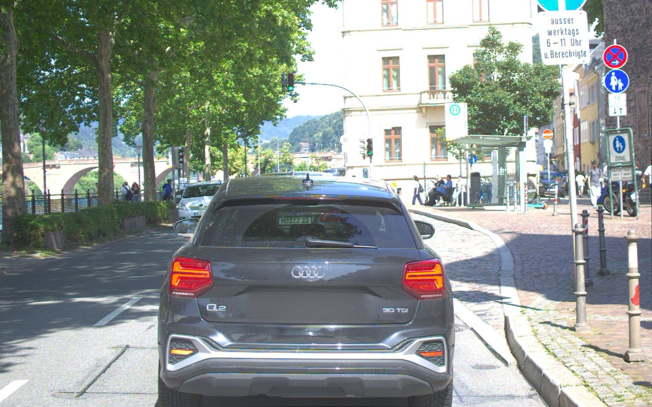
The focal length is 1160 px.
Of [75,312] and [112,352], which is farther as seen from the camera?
[75,312]

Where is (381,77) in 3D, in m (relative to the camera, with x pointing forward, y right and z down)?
(68.99, 3.45, -7.17)

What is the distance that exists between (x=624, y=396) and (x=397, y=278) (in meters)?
1.74

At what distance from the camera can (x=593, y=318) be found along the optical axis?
1045cm

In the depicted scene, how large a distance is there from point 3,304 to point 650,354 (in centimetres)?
939

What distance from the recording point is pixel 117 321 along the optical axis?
11991mm

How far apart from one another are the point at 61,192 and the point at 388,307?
39.9m

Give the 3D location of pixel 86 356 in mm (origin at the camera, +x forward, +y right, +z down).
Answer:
(9649, -1971, 1297)

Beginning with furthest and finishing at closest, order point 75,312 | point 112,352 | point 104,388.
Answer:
point 75,312
point 112,352
point 104,388

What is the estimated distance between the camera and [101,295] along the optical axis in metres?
15.1

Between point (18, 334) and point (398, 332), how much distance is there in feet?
20.6

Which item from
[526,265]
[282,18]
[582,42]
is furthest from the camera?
[282,18]

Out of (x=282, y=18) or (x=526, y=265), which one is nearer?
(x=526, y=265)

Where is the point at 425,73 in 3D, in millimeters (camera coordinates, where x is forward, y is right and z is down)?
(68650, 6004, -7362)

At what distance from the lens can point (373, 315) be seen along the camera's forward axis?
6327 mm

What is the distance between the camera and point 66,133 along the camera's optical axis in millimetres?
48735

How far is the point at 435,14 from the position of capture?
68.5 meters

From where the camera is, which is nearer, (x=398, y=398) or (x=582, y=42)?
(x=398, y=398)

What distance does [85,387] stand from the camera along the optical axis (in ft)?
27.1

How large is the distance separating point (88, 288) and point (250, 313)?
34.2ft

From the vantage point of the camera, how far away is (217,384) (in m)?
6.33

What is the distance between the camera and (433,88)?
68622mm

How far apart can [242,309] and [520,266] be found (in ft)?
37.6
